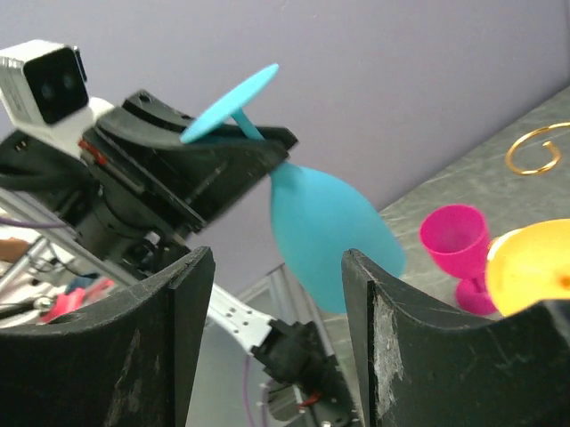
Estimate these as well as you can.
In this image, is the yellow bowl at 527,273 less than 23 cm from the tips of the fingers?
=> Yep
